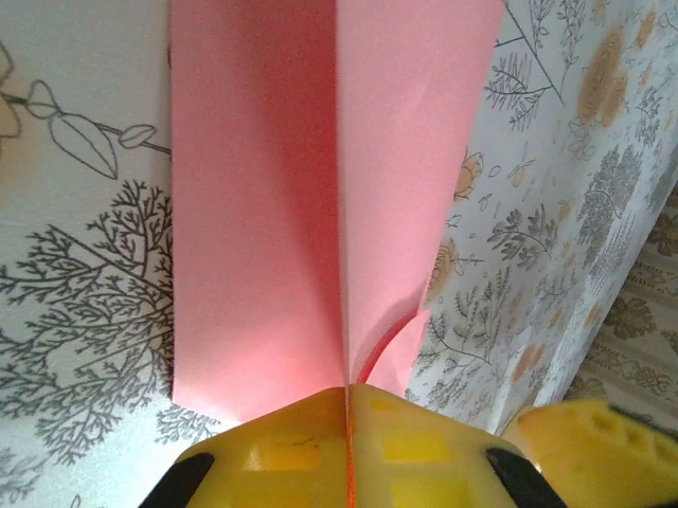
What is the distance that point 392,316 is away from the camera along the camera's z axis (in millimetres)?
150

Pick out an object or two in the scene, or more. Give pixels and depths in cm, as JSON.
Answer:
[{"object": "salmon-pink sheet", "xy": [318, 191], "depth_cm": 10.2}]

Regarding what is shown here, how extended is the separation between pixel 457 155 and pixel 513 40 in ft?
0.139

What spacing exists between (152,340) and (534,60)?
6.21 inches

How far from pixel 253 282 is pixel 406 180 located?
56 mm

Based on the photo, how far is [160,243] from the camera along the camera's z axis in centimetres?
7.8

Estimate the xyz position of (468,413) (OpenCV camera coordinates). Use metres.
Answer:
(0.086, 0.108, 0.279)

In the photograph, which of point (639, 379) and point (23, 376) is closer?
point (23, 376)

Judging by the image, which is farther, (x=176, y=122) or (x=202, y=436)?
(x=202, y=436)

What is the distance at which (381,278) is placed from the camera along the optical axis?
0.136 meters

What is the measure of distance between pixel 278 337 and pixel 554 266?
9.44 inches

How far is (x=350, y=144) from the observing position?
0.337 ft

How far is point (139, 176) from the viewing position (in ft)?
0.233

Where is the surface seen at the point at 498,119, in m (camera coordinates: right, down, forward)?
(0.057, -0.050, 0.150)

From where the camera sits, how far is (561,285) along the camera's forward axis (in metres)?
0.322

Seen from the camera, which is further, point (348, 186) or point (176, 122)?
point (348, 186)

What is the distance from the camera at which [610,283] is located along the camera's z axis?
49.7 centimetres

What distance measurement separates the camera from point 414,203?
133 mm
